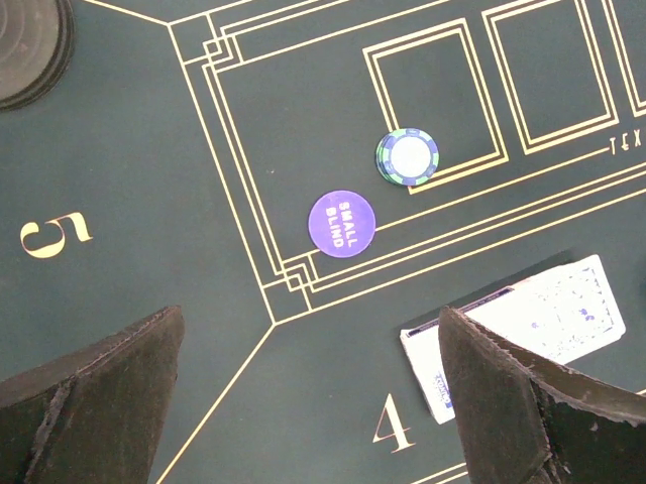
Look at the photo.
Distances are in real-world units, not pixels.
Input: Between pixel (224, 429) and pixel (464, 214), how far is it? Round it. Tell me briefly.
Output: The straight-line distance between pixel (464, 214) and pixel (224, 429) is 9 inches.
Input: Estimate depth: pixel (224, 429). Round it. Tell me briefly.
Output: By my estimate, pixel (224, 429) is 12 inches from the camera.
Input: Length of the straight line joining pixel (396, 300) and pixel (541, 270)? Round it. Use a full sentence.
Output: Taking depth into account, pixel (396, 300) and pixel (541, 270) are 4 inches apart.
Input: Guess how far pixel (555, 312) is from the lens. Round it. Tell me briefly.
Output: Looking through the camera, pixel (555, 312) is about 12 inches away.
